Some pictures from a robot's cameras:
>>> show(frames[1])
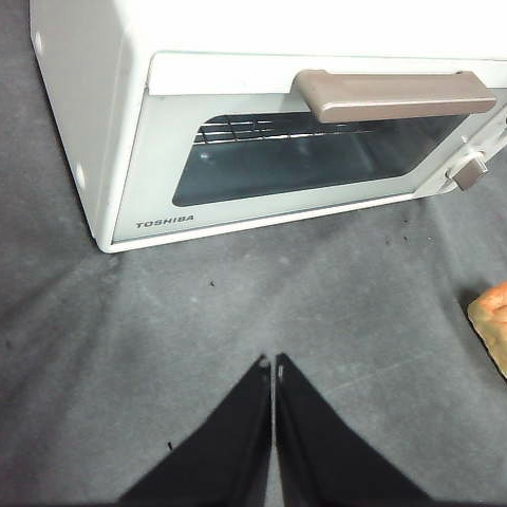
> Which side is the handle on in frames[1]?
right
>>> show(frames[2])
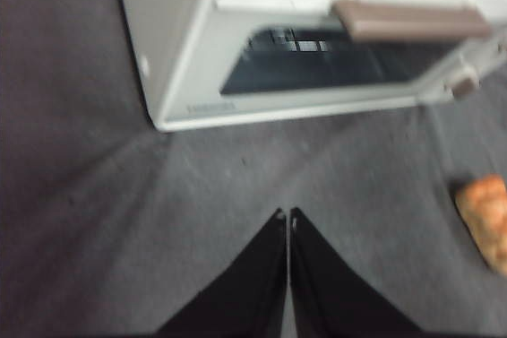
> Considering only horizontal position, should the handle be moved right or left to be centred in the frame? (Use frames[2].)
left
